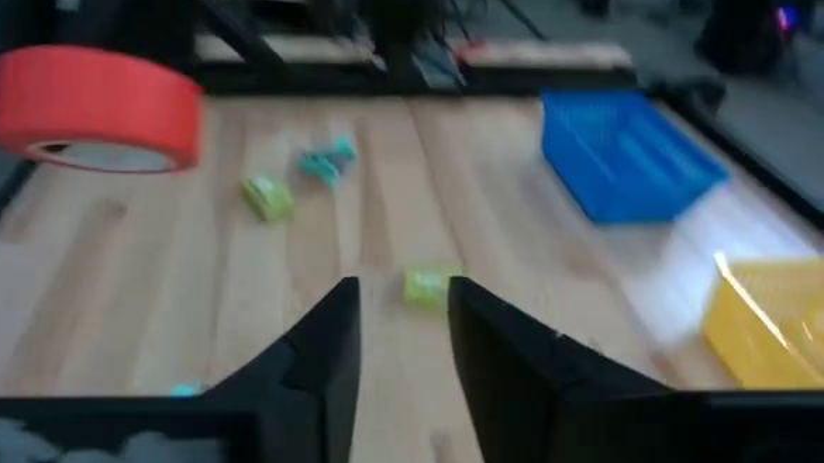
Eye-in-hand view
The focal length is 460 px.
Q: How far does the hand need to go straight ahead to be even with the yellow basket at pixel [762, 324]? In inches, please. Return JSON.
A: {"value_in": 5.5}
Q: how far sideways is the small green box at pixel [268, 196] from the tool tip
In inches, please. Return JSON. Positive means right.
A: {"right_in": -3.9}
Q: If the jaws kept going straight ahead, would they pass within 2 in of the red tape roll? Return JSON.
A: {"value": false}
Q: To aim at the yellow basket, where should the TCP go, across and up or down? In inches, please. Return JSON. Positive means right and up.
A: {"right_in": 8.8, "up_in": -3.8}
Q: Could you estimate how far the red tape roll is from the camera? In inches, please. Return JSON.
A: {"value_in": 5.0}
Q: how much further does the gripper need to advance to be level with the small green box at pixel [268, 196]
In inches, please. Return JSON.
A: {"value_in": 11.0}
